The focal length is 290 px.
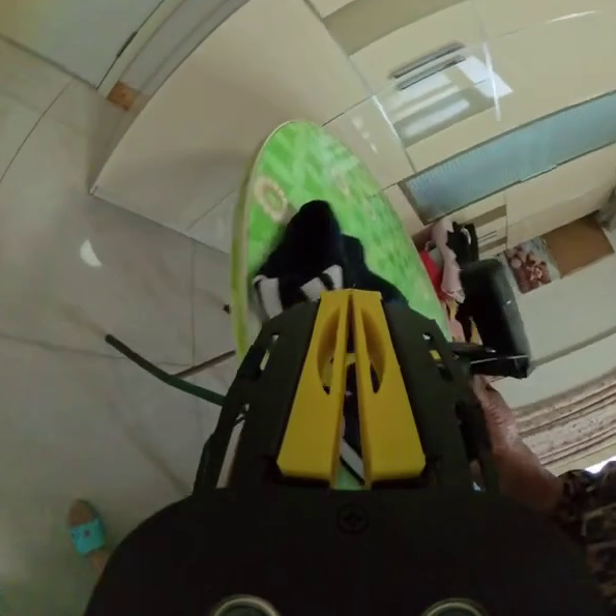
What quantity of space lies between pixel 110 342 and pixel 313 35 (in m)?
1.216

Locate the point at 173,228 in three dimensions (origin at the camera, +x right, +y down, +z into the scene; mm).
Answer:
(-680, -388, 1341)

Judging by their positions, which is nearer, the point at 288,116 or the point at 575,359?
the point at 288,116

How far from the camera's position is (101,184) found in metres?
0.969

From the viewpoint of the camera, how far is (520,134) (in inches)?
41.06

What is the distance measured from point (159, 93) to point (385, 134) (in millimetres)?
881

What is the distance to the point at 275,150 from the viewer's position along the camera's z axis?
392 millimetres

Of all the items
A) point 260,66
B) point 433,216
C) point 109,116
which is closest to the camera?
point 260,66

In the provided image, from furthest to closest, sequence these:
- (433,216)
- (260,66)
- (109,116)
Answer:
(433,216), (109,116), (260,66)

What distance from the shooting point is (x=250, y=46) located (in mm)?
643

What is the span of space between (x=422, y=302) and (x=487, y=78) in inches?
37.62

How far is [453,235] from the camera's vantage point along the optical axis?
5.446 ft

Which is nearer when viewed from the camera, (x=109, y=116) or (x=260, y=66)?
(x=260, y=66)

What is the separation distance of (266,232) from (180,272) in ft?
3.859

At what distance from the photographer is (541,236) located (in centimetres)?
229.4

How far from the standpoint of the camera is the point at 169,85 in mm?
694

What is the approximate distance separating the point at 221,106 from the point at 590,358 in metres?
3.231

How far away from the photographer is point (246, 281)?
25.4 cm

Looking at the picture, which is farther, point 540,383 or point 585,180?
point 540,383

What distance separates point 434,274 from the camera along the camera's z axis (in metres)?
1.722

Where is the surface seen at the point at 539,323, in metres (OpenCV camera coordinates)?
(2.228, 0.174, 2.232)

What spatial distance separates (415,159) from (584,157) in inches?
51.27

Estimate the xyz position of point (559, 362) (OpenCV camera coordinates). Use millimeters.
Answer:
(2290, 538, 2000)
